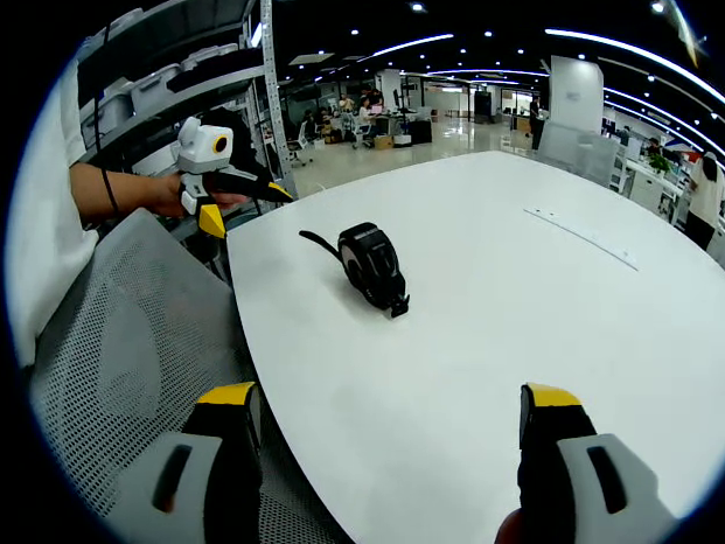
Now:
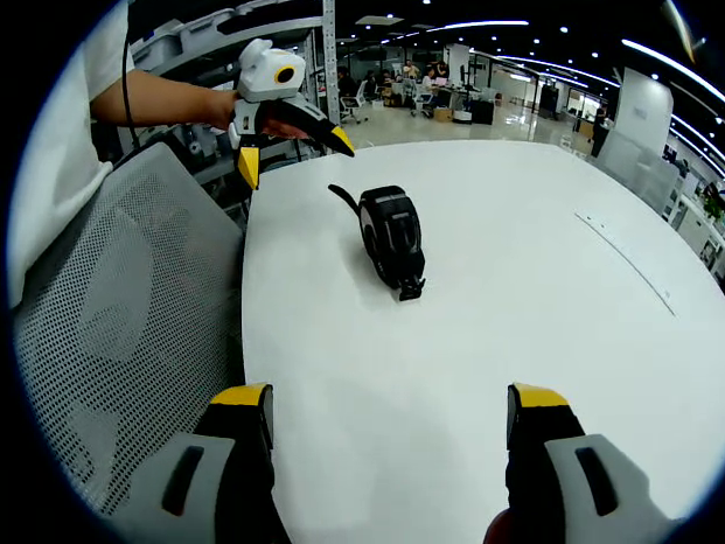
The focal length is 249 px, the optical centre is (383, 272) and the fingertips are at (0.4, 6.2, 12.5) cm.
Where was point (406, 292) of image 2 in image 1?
[395, 310]
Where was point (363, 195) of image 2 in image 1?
[342, 235]
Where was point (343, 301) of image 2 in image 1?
[340, 329]
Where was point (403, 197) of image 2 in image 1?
[376, 231]
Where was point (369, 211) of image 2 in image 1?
[351, 248]
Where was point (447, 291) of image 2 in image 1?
[431, 303]
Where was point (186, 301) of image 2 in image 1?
[197, 357]
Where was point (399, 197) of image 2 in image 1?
[374, 231]
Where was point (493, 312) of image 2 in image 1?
[473, 311]
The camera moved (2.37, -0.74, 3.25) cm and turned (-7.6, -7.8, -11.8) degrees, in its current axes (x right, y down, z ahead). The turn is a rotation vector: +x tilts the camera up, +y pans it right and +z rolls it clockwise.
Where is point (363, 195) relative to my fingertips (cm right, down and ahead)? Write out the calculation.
Match in image 1: (342, 235)
Lens distortion: small
With the camera's turn undone = (342, 235) rotated by (7.6, 7.8, 11.8) degrees = (387, 197)
Disparity in x = 387 - 363 = 24 px
Pixels from centre = 387 - 383 = 4 px
Depth = (focal length · move right - pixels from centre · move ahead) / disparity = (249 · 2.37 - 4 · 3.25) / 24 = (590.13 - 13) / 24 = 577.13 / 24 = 24.0 cm
Right of the camera ≈ -1.9 cm
Down from the camera ≈ -7.7 cm
From the fingertips = (right, down, depth) - fingertips = (-1.9, -7.7, 24.0) - (0.4, 6.2, 12.5) = (-2.3, -13.9, 11.5) cm
Between the fingers? no
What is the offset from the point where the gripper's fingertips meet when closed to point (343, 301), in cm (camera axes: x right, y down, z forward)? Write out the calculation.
Match in image 1: (340, 329)
Lens distortion: small
With the camera's turn undone = (340, 329) rotated by (7.6, 7.8, 11.8) degrees = (368, 288)
Disparity in x = 368 - 343 = 25 px
Pixels from centre = 368 - 383 = -15 px
Depth = (focal length · move right - pixels from centre · move ahead) / disparity = (249 · 2.37 - (-15) · 3.25) / 25 = (590.13 - (-48.75)) / 25 = 638.88 / 25 = 25.6 cm
Right of the camera = (x - centre x) · depth / focal length = (343 - 383) · 25.6 / 249 = -4.1 cm
Down from the camera = (y - centre y) · depth / focal length = (301 - 272) · 25.6 / 249 = 3.0 cm
From the fingertips = (right, down, depth) - fingertips = (-4.1, 3.0, 25.6) - (0.4, 6.2, 12.5) = (-4.5, -3.2, 13.1) cm
Between the fingers? no
